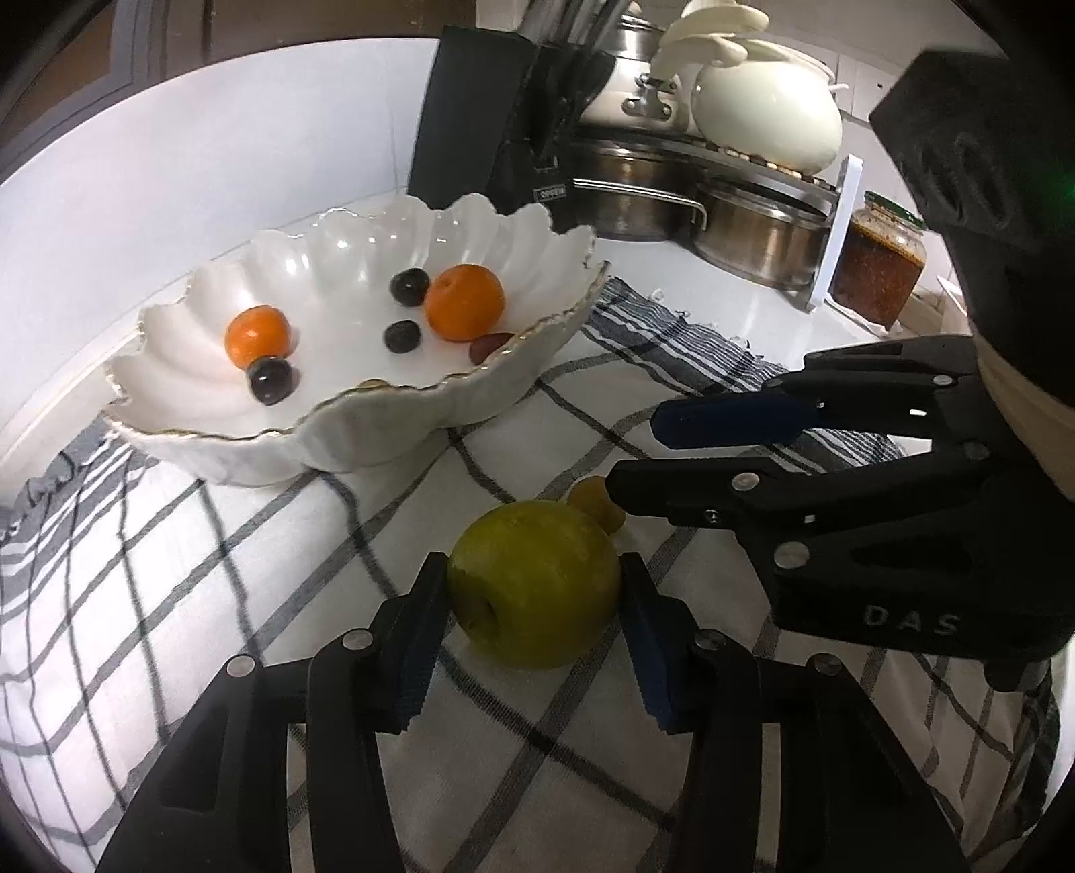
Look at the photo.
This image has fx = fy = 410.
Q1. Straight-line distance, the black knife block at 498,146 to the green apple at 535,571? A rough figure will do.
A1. 297 mm

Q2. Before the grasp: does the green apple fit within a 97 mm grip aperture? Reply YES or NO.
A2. YES

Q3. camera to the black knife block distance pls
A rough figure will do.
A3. 242 mm

